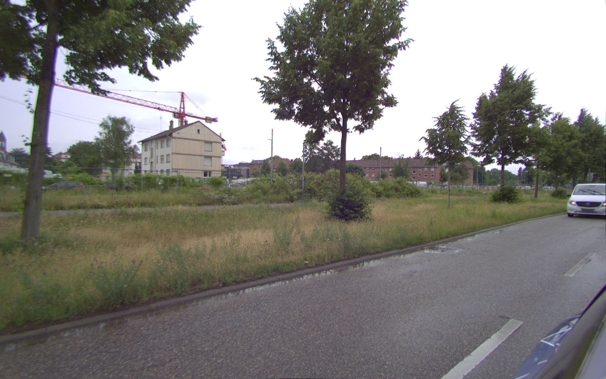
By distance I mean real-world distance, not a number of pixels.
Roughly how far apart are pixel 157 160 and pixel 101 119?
12659mm

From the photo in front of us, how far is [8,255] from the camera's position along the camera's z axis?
5.83 m

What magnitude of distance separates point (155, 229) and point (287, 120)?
20.9 feet

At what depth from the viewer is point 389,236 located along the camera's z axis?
806 cm

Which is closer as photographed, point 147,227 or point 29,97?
point 29,97

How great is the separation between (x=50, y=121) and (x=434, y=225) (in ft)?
36.6

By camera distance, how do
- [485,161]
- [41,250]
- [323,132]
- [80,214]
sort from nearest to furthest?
[41,250]
[80,214]
[323,132]
[485,161]

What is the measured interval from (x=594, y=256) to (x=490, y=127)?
20.7 metres

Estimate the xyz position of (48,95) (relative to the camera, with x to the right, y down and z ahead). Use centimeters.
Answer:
(-539, -187, 674)

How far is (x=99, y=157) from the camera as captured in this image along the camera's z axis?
49.4m

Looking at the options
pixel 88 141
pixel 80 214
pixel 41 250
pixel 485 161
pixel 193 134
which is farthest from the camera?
pixel 193 134

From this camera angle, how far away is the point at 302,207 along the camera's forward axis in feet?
49.8

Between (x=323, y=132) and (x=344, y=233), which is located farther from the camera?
(x=323, y=132)

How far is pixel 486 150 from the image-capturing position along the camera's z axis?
2691 centimetres

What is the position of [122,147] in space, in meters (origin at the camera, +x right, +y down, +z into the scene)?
(-28.53, -5.98, 50.69)

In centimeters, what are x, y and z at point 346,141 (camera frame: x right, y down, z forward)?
(200, -179, 1310)

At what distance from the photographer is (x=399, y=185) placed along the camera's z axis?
1311 inches

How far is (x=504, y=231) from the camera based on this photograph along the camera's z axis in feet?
34.9

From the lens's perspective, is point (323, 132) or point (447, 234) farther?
point (323, 132)

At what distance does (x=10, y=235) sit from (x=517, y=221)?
17.3 m

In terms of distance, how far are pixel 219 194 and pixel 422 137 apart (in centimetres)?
1359

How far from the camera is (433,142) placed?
19.5m

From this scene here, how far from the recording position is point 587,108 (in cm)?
4439
